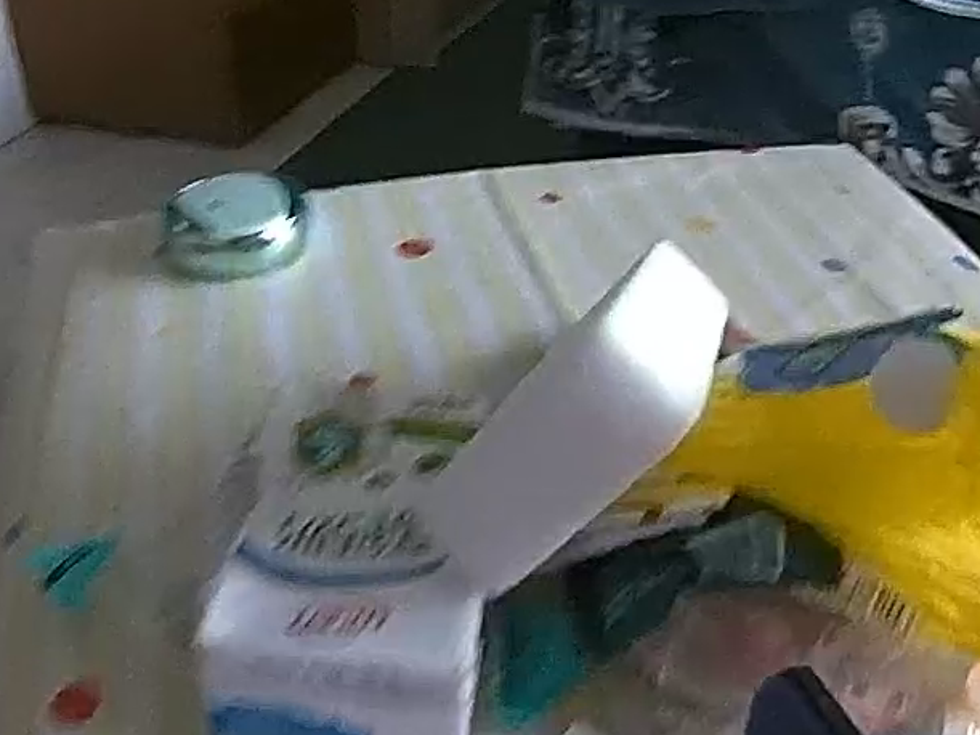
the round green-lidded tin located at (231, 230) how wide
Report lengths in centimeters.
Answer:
6.3
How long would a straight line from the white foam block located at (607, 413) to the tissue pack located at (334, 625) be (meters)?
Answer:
0.075
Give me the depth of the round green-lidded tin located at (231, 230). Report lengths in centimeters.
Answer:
41.1
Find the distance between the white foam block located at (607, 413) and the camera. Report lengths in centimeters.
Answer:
19.1
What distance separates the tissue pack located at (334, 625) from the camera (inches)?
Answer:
8.5
